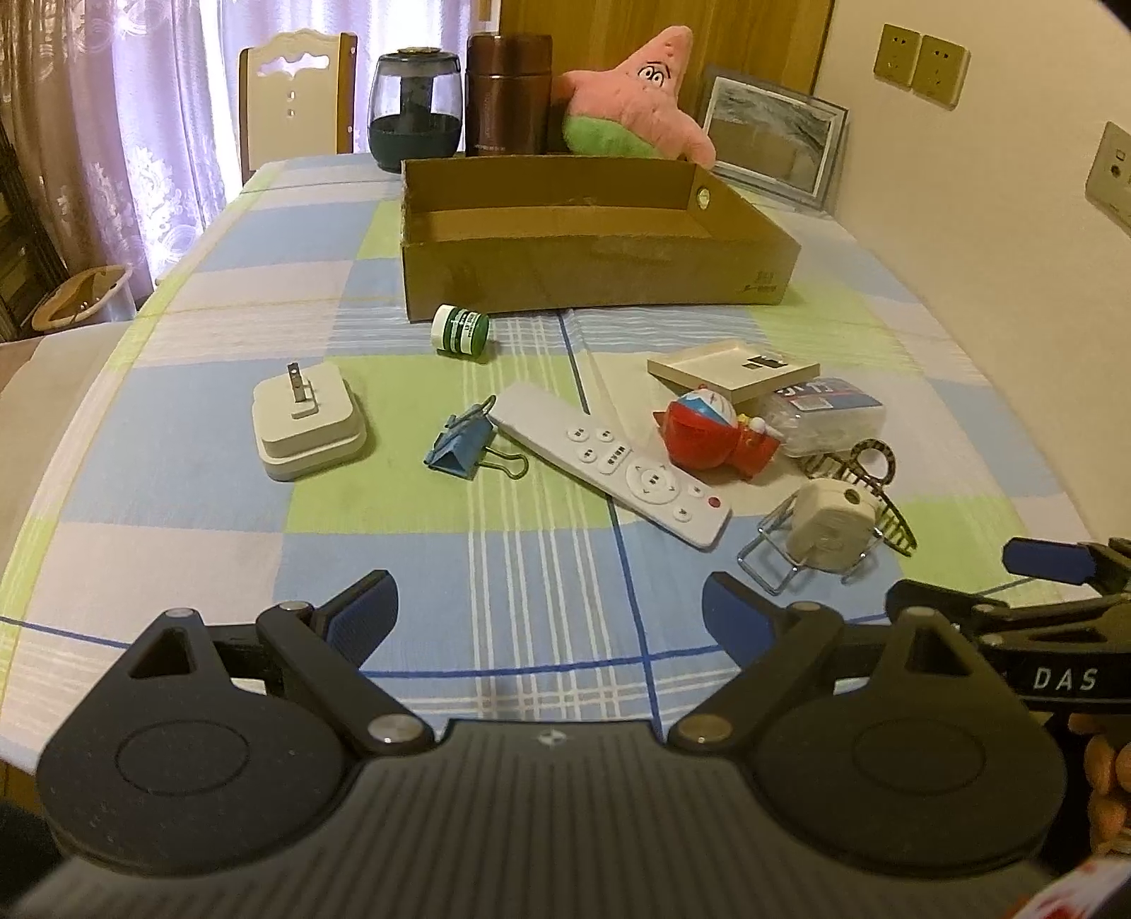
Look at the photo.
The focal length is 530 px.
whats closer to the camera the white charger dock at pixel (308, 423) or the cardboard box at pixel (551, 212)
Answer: the white charger dock
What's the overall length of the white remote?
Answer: 14.6 cm
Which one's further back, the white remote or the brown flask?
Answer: the brown flask
